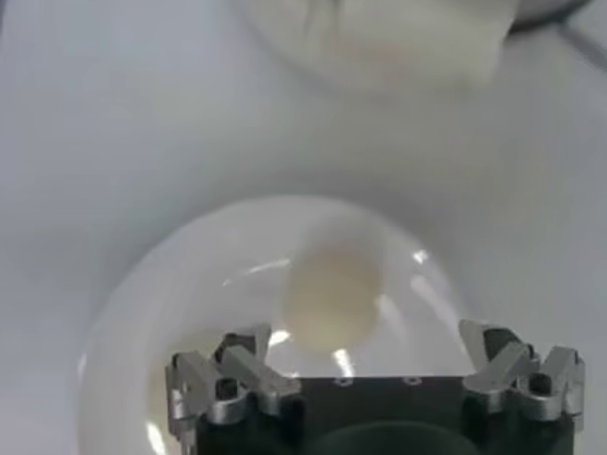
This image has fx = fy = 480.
(1) please estimate depth for point (55, 169)
Give it in centimetres.
Solution: 38 cm.
(2) How far apart, point to point, are the baozi at (334, 292) and the plate at (169, 325)? Give it in centimetres.
Solution: 13 cm.
(3) From this vantage point, how far off is the baozi at (334, 292)? Give it in centimetres.
Solution: 41 cm.
(4) How far into the scene is point (106, 78), counting from the camera? Give it in centimetres.
Solution: 39 cm.
(5) I'd like the distance from the camera to point (106, 270). Give it in centimetres.
Solution: 39 cm.
